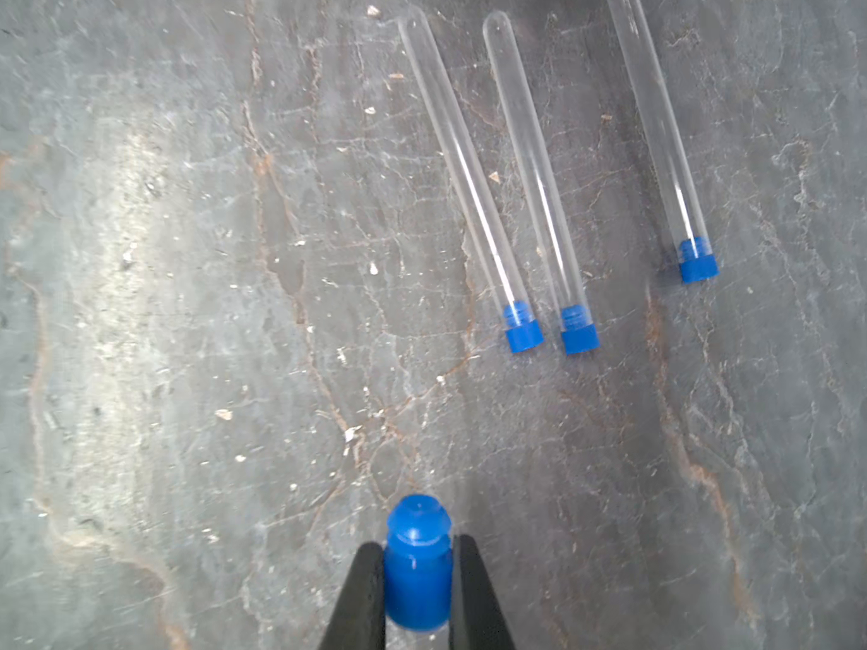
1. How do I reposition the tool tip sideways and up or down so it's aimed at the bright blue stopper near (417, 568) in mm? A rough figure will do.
Right 2 millimetres, up 8 millimetres
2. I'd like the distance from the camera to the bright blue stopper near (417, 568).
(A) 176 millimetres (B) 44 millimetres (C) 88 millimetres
C
